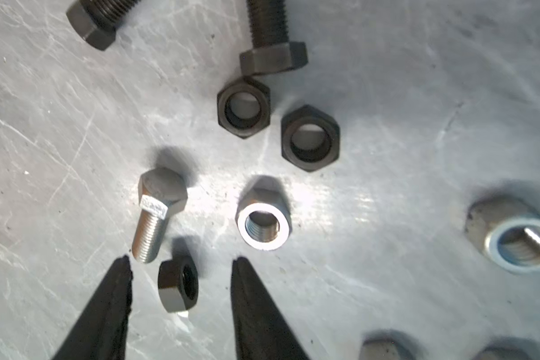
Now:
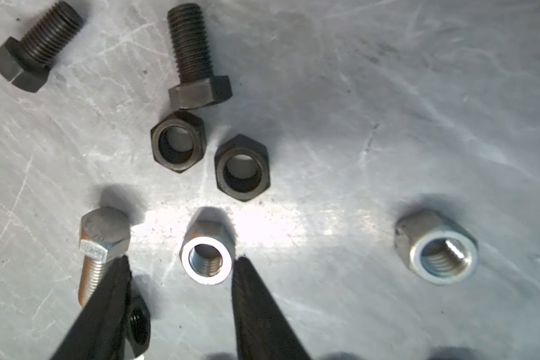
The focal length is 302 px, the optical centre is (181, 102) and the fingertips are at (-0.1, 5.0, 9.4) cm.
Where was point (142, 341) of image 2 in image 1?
[191, 296]
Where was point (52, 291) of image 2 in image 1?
[104, 243]
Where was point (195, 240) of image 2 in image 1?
[253, 206]
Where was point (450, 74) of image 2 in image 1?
out of view
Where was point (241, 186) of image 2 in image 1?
[305, 156]
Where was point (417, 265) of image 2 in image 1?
[492, 251]
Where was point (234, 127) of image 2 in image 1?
[302, 98]
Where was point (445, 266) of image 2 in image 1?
[524, 254]
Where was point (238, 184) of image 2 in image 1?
[302, 154]
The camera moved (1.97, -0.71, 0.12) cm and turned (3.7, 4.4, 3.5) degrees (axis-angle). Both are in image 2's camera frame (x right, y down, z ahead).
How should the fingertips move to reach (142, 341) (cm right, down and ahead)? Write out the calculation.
Same point in image 1: (191, 296)
Lens distortion: small
With the camera's turn undone = (191, 296) rotated by (-3.7, -4.4, -3.5) degrees = (181, 324)
Shift in x = 181 - 142 = 39 px
Pixels from centre = 181 - 181 = 0 px
Depth = (focal length × move right - pixels from centre × move ahead) / shift = (302 × 1.97 - 0 × 0.12) / 39 = (594.94 - 0) / 39 = 594.94 / 39 = 15.3 cm
Right of the camera ≈ -2.0 cm
Down from the camera ≈ 11.4 cm
Offset = (right, down, depth) - fingertips = (-2.0, 11.4, 15.3) - (-0.1, 5.0, 9.4) = (-1.9, 6.4, 5.9) cm
Between the fingers? no
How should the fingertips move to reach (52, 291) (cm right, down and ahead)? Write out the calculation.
Same point in image 1: (104, 243)
Lens distortion: small
With the camera's turn undone = (104, 243) rotated by (-3.7, -4.4, -3.5) degrees = (86, 277)
Shift in x = 86 - 52 = 34 px
Pixels from centre = 86 - 181 = -95 px
Depth = (focal length × move right - pixels from centre × move ahead) / shift = (302 × 1.97 - (-95) × 0.12) / 34 = (594.94 - (-11.4)) / 34 = 606.34 / 34 = 17.8 cm
Right of the camera ≈ -7.6 cm
Down from the camera ≈ 10.5 cm
Offset = (right, down, depth) - fingertips = (-7.6, 10.5, 17.8) - (-0.1, 5.0, 9.4) = (-7.5, 5.5, 8.4) cm
Between the fingers? no
